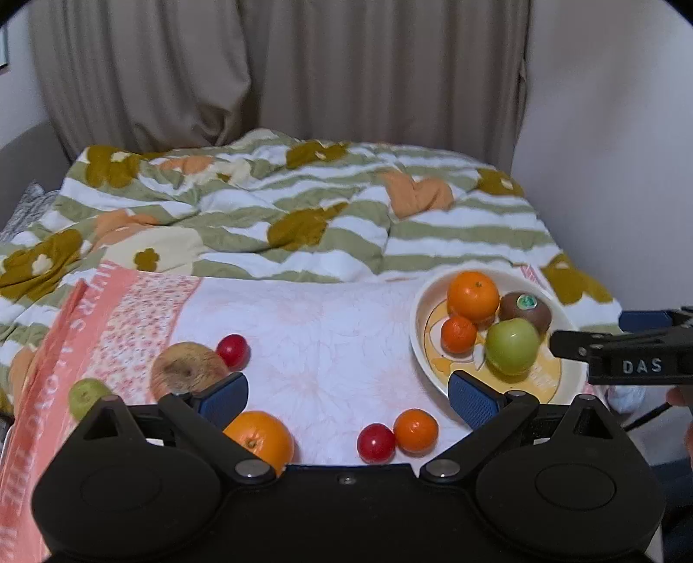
Depth estimate for the point at x=103, y=146, please. Answer in a sentence.
Answer:
The point at x=103, y=146 sits about 808mm away.
Which is farther out, the point at x=361, y=453 or the point at x=127, y=270? Tell me briefly.
Answer:
The point at x=127, y=270, by depth.
Which is farther out, the point at x=302, y=42 or the point at x=255, y=287? Answer in a sentence.
Answer:
The point at x=302, y=42 sits farther back.
Need depth of the point at x=221, y=170 from the camera. Answer in a sentence.
Answer:
That's 933mm.
Quick sanity check: the point at x=508, y=242 more than 400mm out from the camera? (yes/no)
Answer:
Yes
I'd like to know the distance between the point at x=255, y=287 and the point at x=127, y=270. Tell me briefly.
Answer:
approx 214mm
Measure how far the point at x=302, y=42 and the point at x=361, y=453 are from each other. Tell me briefly.
Answer:
Around 1339mm, point to point.
